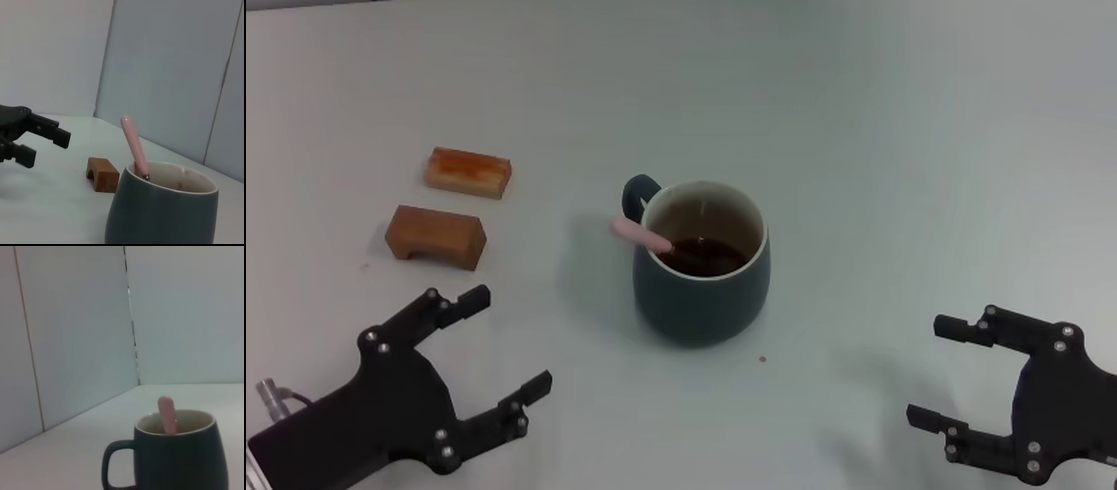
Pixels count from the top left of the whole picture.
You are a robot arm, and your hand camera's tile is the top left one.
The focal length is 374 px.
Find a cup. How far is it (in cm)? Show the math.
Pixel: (162, 231)
Edges: (108, 215), (213, 236)
Apparent size = sqrt((213 - 108)**2 + (236 - 215)**2) = 107 px
Physical size ~ 8.5 cm
Depth = focal length * physical size / apparent size = 374 * 8.5 / 107 = 29.7 cm
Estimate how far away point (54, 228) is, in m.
0.38
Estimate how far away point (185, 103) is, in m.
0.77
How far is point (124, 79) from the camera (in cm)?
92.9
